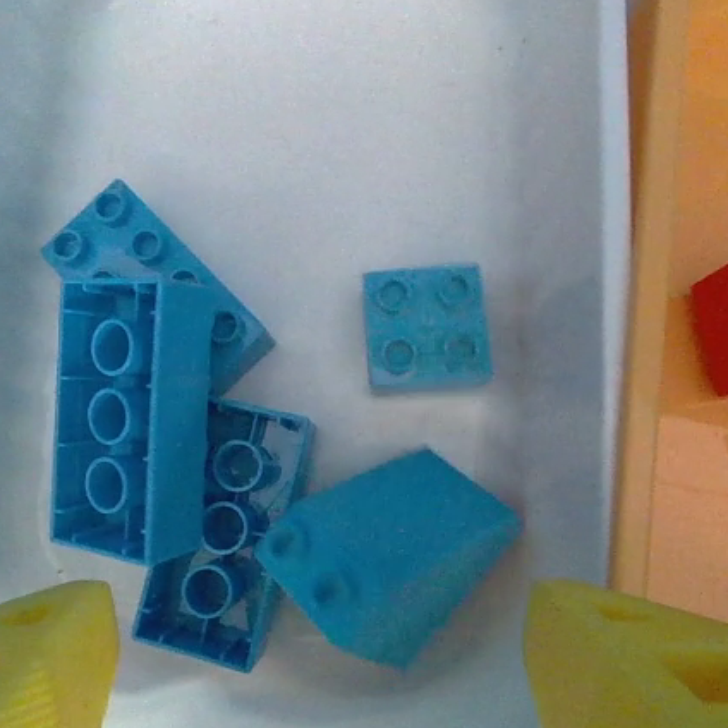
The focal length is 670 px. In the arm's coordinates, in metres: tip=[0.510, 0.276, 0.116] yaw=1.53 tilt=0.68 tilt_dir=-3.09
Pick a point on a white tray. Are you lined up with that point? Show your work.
White tray: at (273, 48)
Where the gripper would land if it went straight down: (339, 575)
Offset right in the picture ~ -0.020 m
Offset up in the picture ~ 0.161 m
Picture right, in the arm's axes = (cos(yaw), sin(yaw)) = (cos(1.53), sin(1.53)) = (0.041, 0.999)
Picture up, in the arm's axes = (-sin(yaw), cos(yaw)) = (-0.999, 0.041)
Move = offset right * picture right + offset up * picture up = -0.020 * (0.041, 0.999) + 0.161 * (-0.999, 0.041) = (-0.162, -0.013) m
Target = tip + move = (0.510, 0.276) + (-0.162, -0.013) = (0.348, 0.263) m
Distance to move = sqrt((-0.162)**2 + (-0.013)**2) = 0.163 m
Lined up (within 0.02 m)? 0.163 >= 0.02, so no
